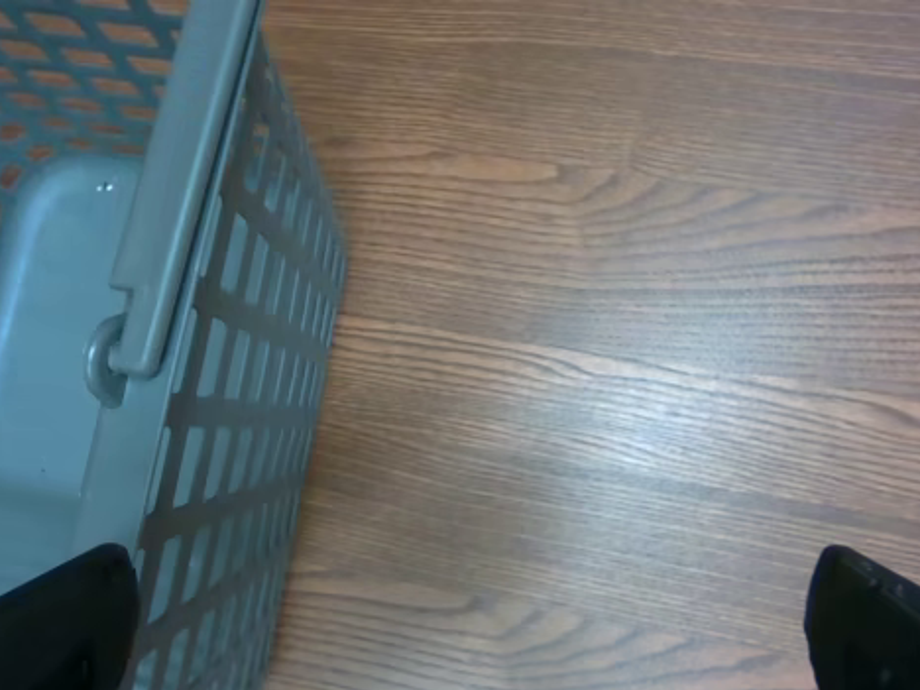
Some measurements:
> Tell me how far the end effector's fingertips are from the grey basket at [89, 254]. (in cm) Number only.
44.5
